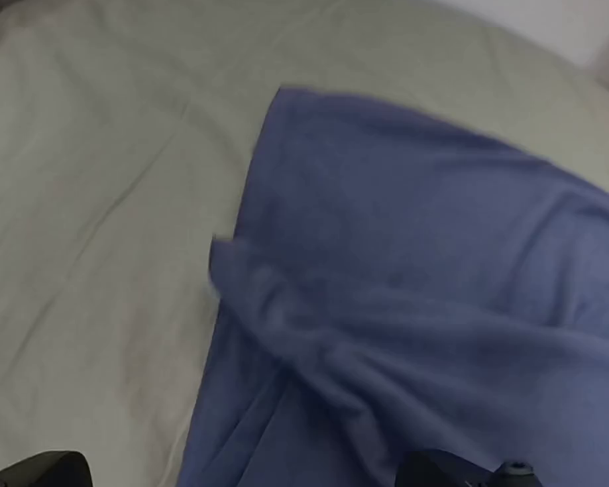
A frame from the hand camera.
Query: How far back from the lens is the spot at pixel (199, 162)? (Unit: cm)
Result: 24.1 centimetres
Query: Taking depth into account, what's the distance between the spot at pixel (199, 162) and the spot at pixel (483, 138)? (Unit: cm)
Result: 25.3 centimetres
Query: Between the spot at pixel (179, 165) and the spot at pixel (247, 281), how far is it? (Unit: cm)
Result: 10.3 centimetres
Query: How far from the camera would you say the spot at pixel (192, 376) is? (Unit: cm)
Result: 15.4 centimetres
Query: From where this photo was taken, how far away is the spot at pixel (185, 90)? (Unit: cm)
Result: 29.7 centimetres
